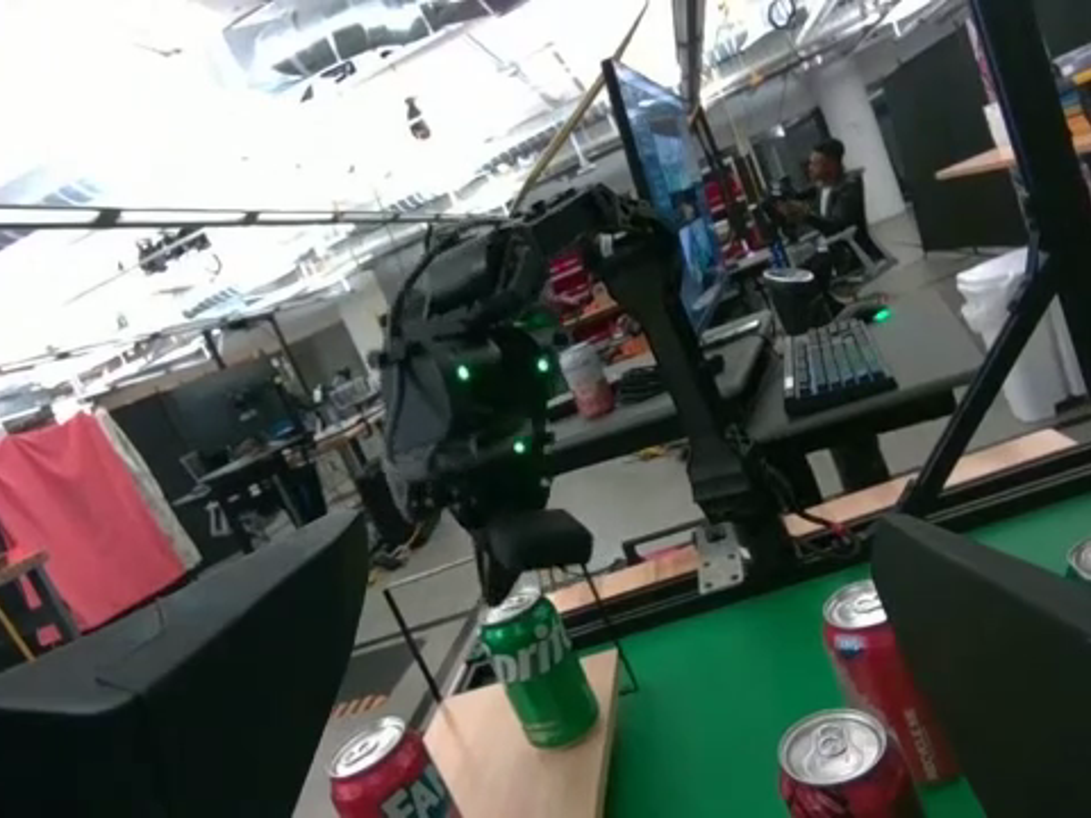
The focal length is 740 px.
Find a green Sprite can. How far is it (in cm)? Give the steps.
Position in the image: (528, 639)
Endpoints: (503, 685), (573, 654)
Size in pixels = √((573 - 503)² + (685 - 654)²) = 77 px
True size ≈ 6.2 cm
Depth = focal length × true size / size in pixels = 740 × 6.2 / 77 = 59.6 cm
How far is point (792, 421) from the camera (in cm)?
107.3
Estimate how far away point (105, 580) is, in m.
4.98
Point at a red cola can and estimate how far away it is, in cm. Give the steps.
Position in the image: (846, 771)
Endpoints: (780, 763), (903, 763)
Size in pixels = 903 - 780 = 123 px
True size ≈ 5.8 cm
Depth = focal length × true size / size in pixels = 740 × 5.8 / 123 = 34.9 cm
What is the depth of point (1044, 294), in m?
0.69
